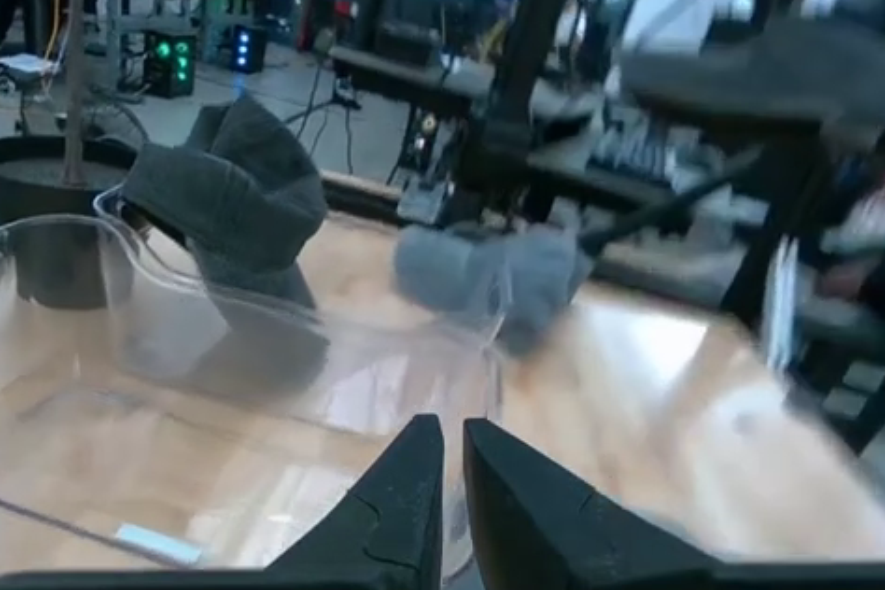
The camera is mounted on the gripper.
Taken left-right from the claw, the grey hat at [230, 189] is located 9.7 centimetres to the left.
